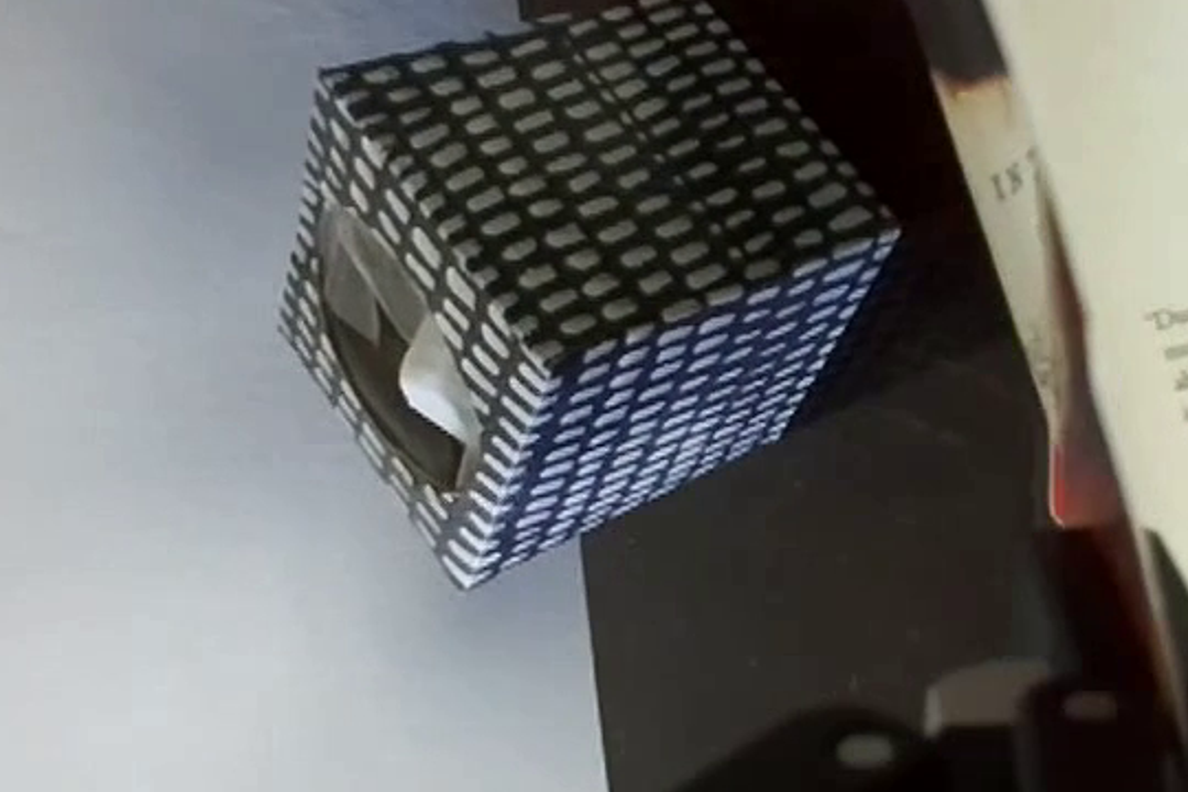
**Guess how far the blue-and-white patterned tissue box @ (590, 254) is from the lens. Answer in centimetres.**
42.8 cm

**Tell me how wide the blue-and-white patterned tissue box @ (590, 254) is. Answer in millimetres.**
172 mm

